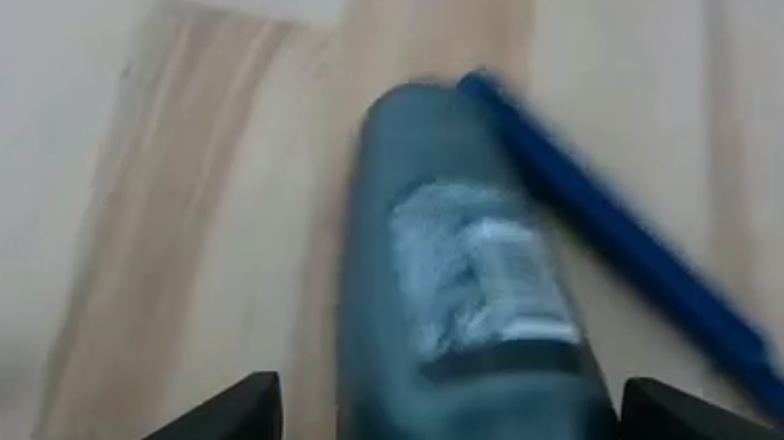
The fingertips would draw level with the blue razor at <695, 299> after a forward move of 3 cm.
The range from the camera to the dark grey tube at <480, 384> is 10 cm.
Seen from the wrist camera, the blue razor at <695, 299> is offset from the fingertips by 5 cm right.
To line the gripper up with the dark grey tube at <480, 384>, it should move 0 cm right and 1 cm up.
